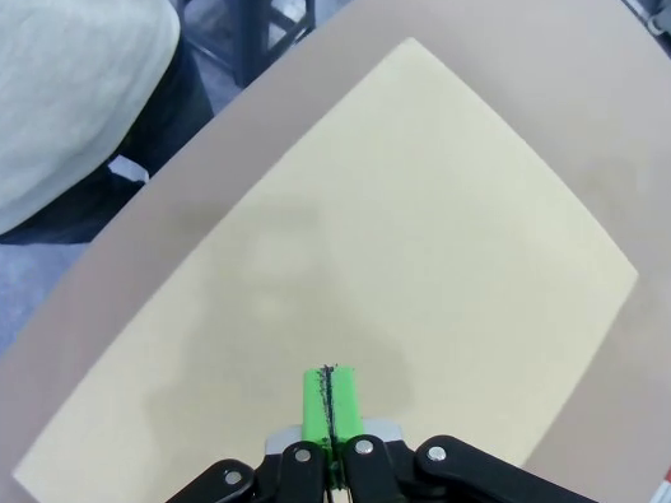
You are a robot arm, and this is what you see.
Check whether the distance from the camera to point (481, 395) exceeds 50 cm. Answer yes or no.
no

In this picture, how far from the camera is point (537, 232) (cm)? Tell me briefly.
Somewhere near 25.0 cm.

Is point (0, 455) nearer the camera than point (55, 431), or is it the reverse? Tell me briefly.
Point (55, 431) is closer.

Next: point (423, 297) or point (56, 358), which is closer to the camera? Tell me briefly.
Point (423, 297) sits closer.

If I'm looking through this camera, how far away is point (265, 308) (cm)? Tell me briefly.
It's 21.6 cm away.

